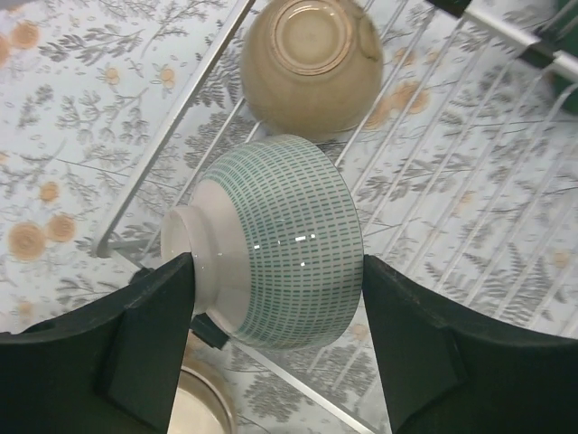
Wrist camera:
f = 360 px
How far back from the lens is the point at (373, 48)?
9.4 inches.
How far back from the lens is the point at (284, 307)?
5.5 inches.
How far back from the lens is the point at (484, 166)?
12.2 inches.
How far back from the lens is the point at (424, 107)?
12.5 inches.
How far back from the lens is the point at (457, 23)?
12.4 inches.
